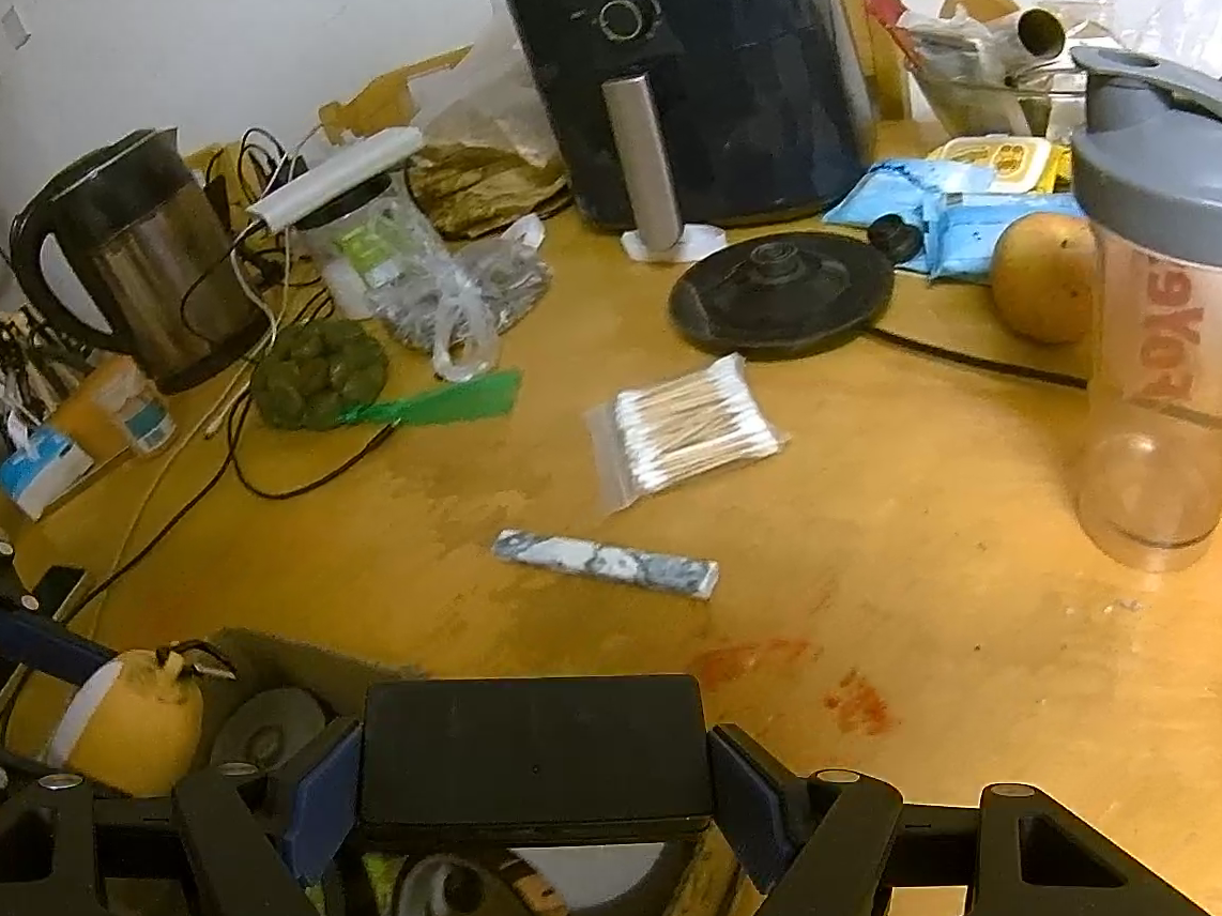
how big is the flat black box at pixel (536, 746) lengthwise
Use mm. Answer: 57 millimetres
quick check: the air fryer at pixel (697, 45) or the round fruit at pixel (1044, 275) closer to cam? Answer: The round fruit
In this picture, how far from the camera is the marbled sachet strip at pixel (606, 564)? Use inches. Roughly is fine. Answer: 15 inches
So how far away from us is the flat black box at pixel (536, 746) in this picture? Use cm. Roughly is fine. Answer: 13 centimetres
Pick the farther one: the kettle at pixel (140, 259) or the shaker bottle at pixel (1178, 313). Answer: The kettle
